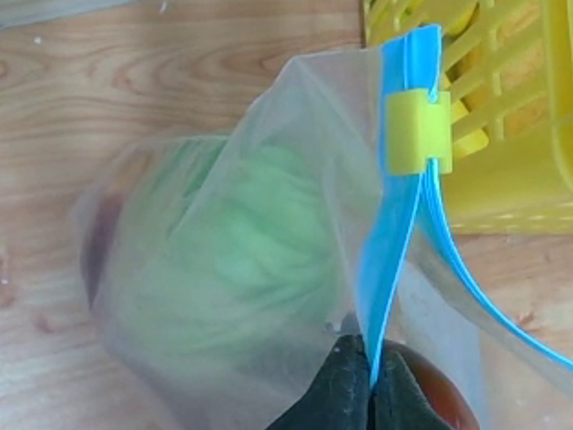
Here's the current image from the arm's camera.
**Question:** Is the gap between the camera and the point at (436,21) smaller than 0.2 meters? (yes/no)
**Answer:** No

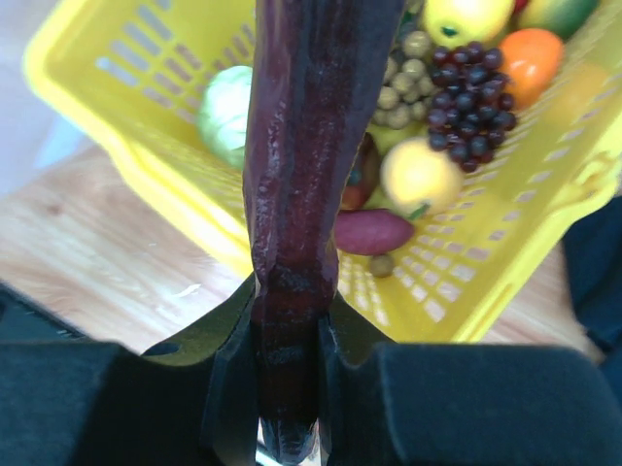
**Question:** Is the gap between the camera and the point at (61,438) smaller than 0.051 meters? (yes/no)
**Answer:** Yes

